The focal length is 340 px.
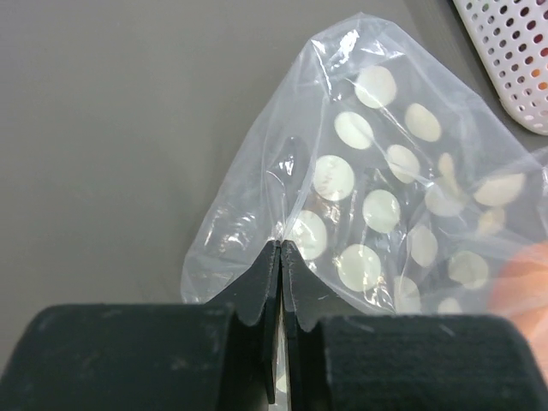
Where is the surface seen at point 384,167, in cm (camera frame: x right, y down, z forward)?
(7.7, -2.8, 24.4)

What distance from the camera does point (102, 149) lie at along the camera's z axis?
0.175 metres

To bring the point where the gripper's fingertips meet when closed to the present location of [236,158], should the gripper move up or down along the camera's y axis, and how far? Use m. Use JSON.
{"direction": "up", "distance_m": 0.047}

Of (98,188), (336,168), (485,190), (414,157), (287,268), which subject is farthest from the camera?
(485,190)

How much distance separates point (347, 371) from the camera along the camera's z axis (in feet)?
0.102

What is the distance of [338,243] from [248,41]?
0.481 feet

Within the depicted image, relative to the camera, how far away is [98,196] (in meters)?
0.170

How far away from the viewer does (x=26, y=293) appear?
0.493 feet

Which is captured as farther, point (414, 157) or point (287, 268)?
point (414, 157)

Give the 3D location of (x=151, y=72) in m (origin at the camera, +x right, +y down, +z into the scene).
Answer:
(-0.074, -0.078, 0.194)

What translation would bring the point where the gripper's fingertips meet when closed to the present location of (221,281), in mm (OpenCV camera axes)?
(-32, 21, 31)

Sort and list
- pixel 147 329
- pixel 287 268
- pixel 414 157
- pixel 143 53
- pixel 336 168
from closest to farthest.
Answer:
1. pixel 147 329
2. pixel 287 268
3. pixel 143 53
4. pixel 336 168
5. pixel 414 157

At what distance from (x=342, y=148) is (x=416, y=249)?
0.090 m

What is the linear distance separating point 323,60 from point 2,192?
20.6cm

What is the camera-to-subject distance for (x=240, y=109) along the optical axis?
0.210 metres

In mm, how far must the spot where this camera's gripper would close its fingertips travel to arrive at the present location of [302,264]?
32

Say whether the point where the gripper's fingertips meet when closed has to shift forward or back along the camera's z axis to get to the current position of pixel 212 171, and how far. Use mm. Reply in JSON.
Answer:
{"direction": "forward", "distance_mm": 45}

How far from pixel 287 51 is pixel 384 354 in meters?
0.235

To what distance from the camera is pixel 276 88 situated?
0.730ft

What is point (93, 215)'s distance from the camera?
167 mm

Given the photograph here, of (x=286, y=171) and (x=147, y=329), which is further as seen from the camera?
(x=286, y=171)

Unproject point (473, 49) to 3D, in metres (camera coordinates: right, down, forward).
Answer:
(0.182, -0.146, 0.307)

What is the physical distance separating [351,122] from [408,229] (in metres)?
0.088

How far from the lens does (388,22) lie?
27.5 cm

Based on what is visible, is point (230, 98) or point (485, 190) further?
point (485, 190)

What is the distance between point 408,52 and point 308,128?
0.130m

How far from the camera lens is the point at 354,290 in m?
0.211
